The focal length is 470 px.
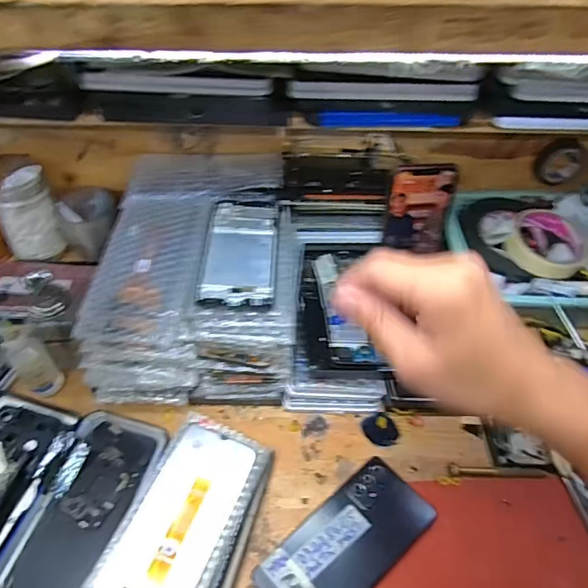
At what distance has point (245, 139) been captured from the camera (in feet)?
1.915

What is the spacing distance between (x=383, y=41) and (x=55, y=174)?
0.524m

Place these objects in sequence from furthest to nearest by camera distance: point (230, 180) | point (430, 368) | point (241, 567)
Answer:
1. point (230, 180)
2. point (241, 567)
3. point (430, 368)

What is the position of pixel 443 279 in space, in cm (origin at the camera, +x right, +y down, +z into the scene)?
(7.9, -0.7, 25.7)

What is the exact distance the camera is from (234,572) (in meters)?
0.385

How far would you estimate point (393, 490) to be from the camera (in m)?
0.425

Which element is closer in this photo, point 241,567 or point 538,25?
point 538,25

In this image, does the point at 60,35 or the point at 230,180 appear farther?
the point at 230,180

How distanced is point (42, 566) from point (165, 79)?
1.466 ft

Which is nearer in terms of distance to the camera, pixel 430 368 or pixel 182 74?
pixel 430 368

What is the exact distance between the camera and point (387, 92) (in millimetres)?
469

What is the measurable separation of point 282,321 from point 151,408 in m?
0.178

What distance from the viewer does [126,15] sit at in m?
0.167

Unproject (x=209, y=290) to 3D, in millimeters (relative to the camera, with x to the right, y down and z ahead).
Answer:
(-79, -3, 430)

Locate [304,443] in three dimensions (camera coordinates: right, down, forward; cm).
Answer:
(1.0, 15.3, 47.4)

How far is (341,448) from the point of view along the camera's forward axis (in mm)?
473

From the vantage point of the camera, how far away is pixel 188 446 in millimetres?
427

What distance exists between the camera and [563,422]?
264 millimetres

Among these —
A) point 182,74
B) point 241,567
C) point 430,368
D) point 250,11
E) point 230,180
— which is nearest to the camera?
point 250,11

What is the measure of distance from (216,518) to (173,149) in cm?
42.0

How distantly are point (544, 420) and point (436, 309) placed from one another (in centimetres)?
8.7

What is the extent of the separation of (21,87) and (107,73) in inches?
4.31

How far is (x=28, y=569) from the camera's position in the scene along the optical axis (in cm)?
37.1
